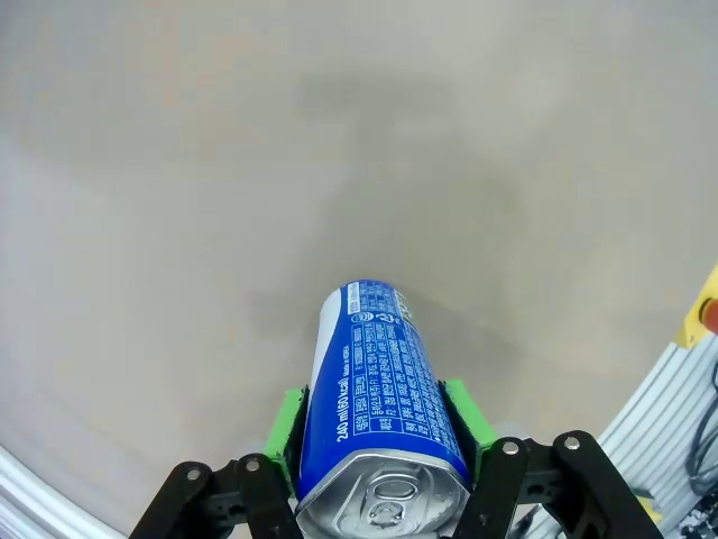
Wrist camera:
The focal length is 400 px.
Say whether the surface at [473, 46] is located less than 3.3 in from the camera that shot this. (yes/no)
no
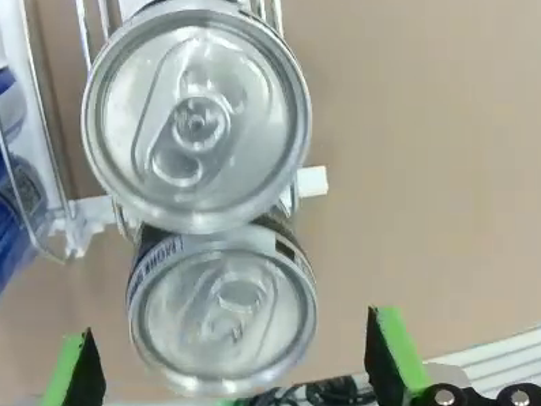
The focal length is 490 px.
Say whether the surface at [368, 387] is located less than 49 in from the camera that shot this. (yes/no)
yes
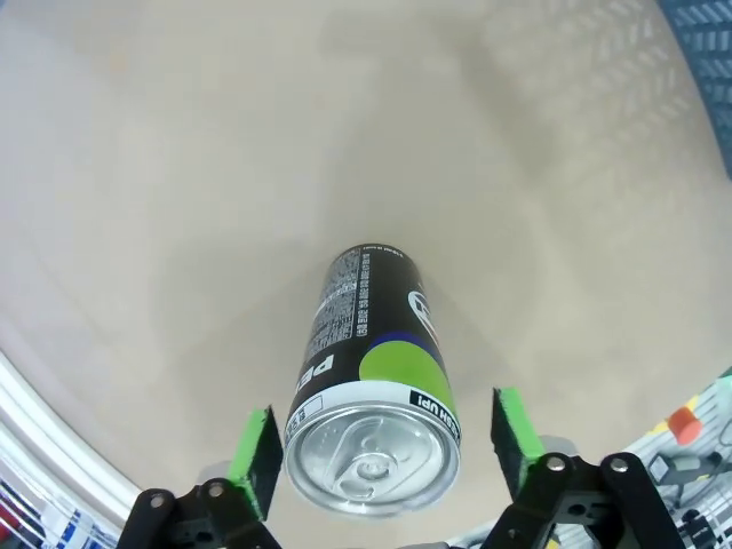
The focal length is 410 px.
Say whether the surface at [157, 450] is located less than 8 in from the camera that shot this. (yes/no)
no
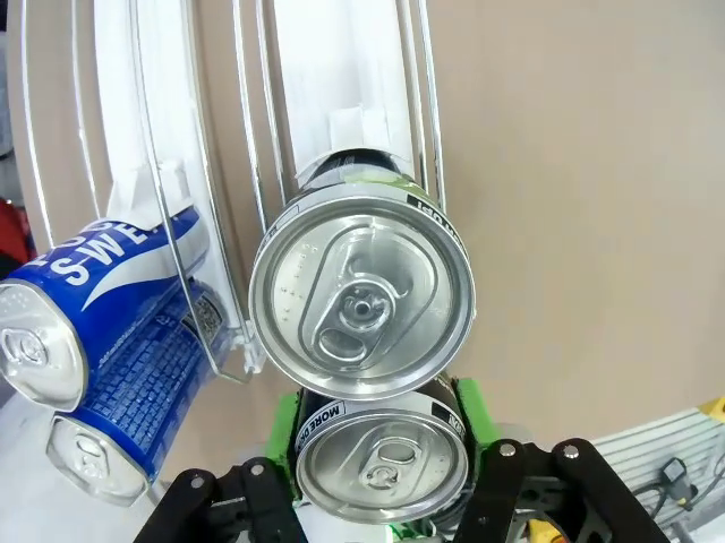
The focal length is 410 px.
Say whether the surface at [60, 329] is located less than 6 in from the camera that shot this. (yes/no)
yes
